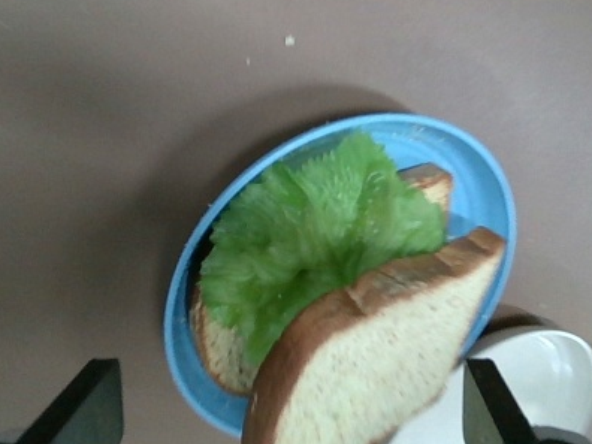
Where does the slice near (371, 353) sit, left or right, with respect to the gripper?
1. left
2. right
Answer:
2. right
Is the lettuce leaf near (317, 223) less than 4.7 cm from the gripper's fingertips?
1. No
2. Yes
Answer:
1. No
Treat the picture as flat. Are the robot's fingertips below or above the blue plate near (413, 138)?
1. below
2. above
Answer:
1. below
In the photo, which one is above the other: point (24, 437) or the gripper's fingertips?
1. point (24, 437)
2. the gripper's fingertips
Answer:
2. the gripper's fingertips
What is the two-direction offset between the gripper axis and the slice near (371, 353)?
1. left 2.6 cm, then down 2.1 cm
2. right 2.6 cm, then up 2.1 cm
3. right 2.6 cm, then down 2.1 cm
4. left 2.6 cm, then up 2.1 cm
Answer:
3. right 2.6 cm, then down 2.1 cm
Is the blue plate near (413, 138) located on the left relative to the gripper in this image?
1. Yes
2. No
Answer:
2. No
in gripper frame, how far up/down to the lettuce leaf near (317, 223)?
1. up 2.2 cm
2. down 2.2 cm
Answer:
1. up 2.2 cm
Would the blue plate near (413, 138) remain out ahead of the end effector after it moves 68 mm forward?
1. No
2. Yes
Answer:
2. Yes
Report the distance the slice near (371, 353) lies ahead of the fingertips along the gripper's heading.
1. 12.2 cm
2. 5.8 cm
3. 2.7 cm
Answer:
2. 5.8 cm
